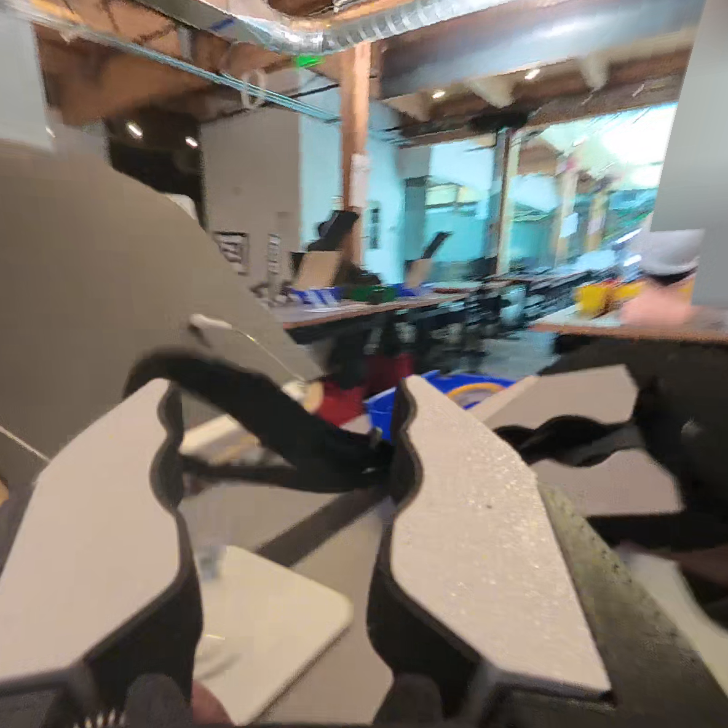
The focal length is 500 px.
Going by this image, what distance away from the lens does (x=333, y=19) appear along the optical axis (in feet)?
14.00

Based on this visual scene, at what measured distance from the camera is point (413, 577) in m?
0.07

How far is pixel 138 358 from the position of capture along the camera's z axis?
28.6cm

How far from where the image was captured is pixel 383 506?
553mm

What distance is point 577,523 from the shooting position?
0.09m

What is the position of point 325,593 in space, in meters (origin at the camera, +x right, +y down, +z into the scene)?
(-0.035, 0.194, 0.389)

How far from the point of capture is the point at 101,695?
0.177 feet

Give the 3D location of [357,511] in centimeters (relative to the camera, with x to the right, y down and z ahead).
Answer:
(-1.3, 17.1, 54.0)

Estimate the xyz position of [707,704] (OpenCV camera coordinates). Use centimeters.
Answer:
(3.9, 4.1, 6.0)

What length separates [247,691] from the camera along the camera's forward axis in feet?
0.94

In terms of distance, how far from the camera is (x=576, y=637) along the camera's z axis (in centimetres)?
6.6

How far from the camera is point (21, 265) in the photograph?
0.892 ft
